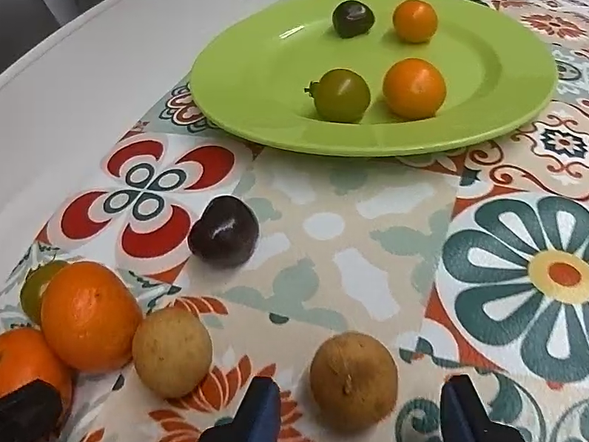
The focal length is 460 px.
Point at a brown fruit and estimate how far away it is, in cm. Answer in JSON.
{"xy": [351, 375], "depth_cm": 12.2}
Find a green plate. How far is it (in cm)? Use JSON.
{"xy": [248, 81], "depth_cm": 25.1}
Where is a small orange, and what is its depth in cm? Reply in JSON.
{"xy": [88, 309], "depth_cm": 12.8}
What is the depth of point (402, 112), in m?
0.213
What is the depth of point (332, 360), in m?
0.126
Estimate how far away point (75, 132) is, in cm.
25.5
